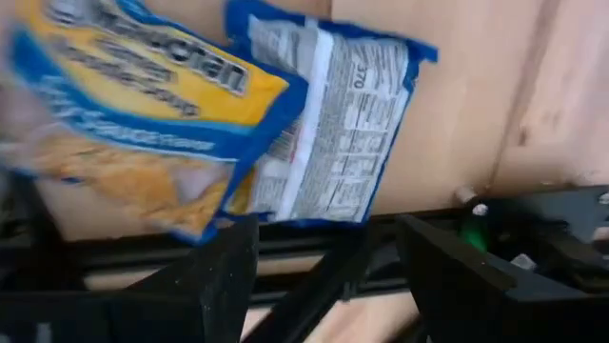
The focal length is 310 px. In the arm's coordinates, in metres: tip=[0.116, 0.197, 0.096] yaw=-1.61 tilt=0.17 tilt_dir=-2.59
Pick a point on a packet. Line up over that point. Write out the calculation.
Packet: at (145, 117)
Where the gripper would land: (307, 139)
Error right in the picture ≈ -0.082 m
Error up in the picture ≈ 0.020 m
Picture right, in the arm's axes = (cos(yaw), sin(yaw)) = (cos(-1.61), sin(-1.61)) = (-0.039, -0.999)
Picture up, in the arm's axes = (-sin(yaw), cos(yaw)) = (0.999, -0.039)
Move = error right × picture right + error up × picture up = -0.082 × (-0.039, -0.999) + 0.020 × (0.999, -0.039) = (0.023, 0.081) m
Goal = tip + move = (0.116, 0.197) + (0.023, 0.081) = (0.139, 0.278) m
Length of the move = √(0.023² + 0.081²) = 0.084 m
Lined up to begin with (within 0.02 m)? 0.084 ≥ 0.02, so no
